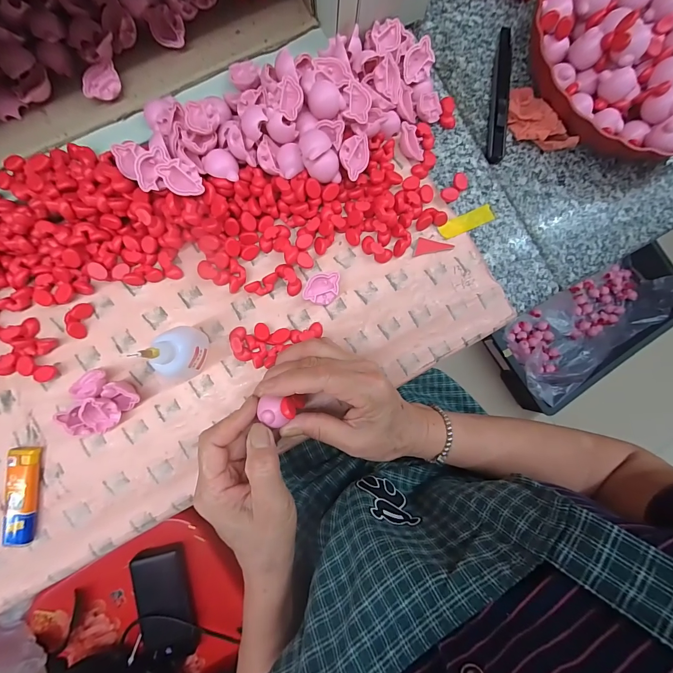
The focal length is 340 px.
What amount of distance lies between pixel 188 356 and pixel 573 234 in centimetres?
40.1

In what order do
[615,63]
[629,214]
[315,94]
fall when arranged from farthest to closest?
[629,214], [615,63], [315,94]

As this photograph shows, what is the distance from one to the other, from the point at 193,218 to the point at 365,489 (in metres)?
0.278

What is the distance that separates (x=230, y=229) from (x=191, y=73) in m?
0.158

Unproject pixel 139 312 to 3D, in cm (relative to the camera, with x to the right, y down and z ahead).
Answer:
(-18.0, -2.2, 31.3)

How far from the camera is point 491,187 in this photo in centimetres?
35.3

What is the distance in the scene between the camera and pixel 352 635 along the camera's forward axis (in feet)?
0.660

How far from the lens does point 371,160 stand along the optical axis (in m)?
0.328

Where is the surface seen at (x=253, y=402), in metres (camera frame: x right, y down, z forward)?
(-0.066, 0.052, 0.269)

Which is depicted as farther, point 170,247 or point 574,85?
point 574,85

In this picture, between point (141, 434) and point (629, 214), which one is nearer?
point (141, 434)

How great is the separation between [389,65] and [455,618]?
1.387 feet

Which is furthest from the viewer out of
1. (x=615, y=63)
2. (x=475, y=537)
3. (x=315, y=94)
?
(x=615, y=63)

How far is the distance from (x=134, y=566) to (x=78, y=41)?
65.0 centimetres

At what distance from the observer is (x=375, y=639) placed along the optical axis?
195 millimetres

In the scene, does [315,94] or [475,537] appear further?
[315,94]

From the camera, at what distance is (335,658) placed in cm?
19.9

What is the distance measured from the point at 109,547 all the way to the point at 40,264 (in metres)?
0.259

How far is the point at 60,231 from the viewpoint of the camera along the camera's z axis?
294 mm

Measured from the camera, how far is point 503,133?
1.171 ft

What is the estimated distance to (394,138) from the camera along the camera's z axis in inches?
13.46

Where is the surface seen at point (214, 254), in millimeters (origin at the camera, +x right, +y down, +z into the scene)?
(-111, -74, 309)

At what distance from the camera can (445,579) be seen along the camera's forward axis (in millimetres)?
194
